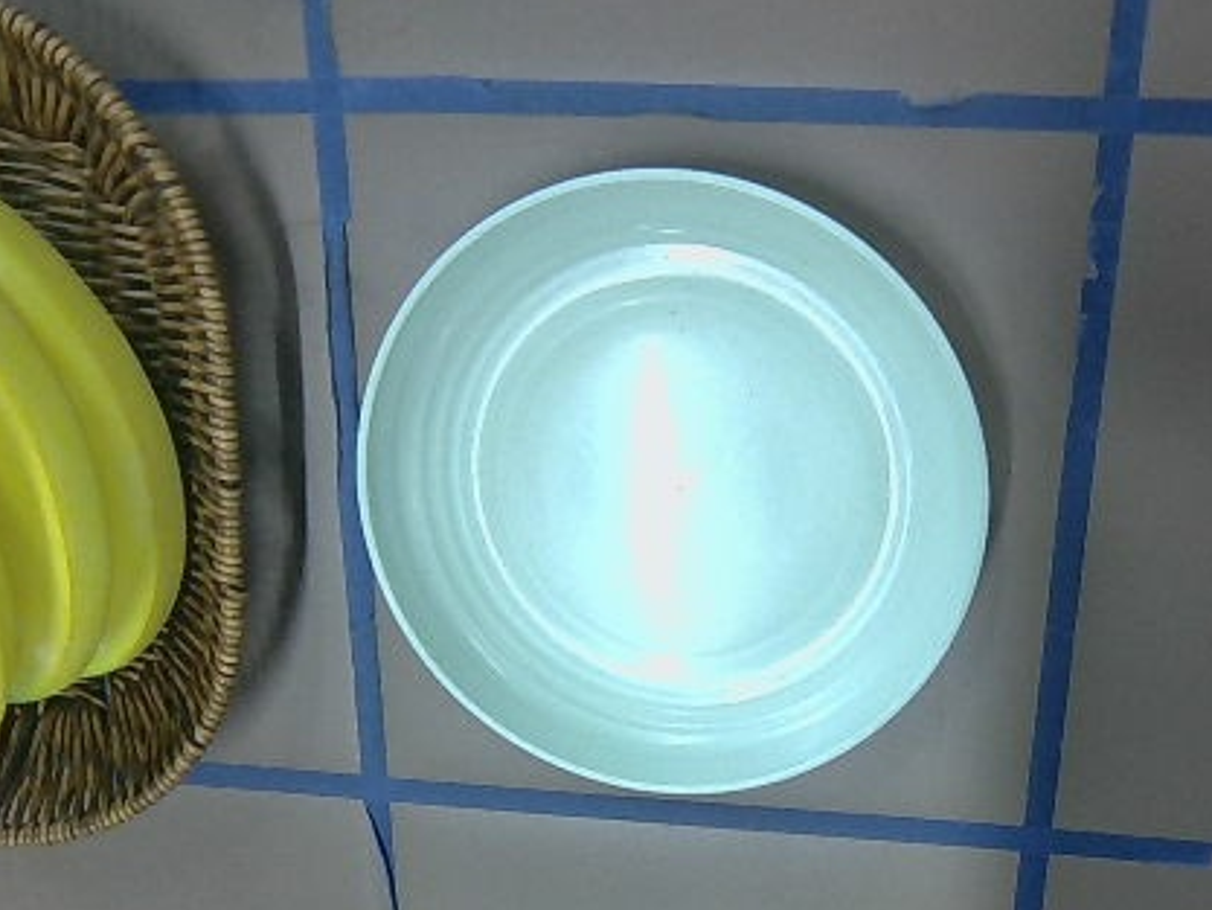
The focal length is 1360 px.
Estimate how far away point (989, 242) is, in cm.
40.8
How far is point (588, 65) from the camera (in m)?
0.403
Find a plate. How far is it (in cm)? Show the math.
Location: (675, 460)
Edge pixels: (361, 481), (986, 481)
Size in pixels = 986 - 361 = 625 px
Physical size ≈ 19.6 cm
Distance = focal length * physical size / size in pixels = 1360 * 19.6 / 625 = 42.6 cm
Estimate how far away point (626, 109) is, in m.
0.406
